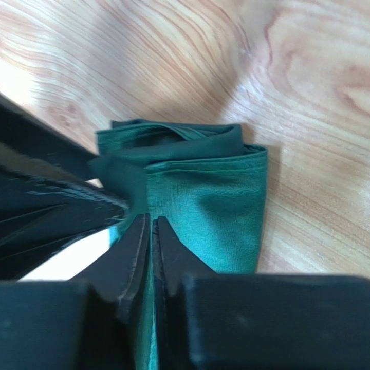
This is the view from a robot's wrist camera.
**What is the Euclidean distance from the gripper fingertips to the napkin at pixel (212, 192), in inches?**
About 1.5 in straight-line.

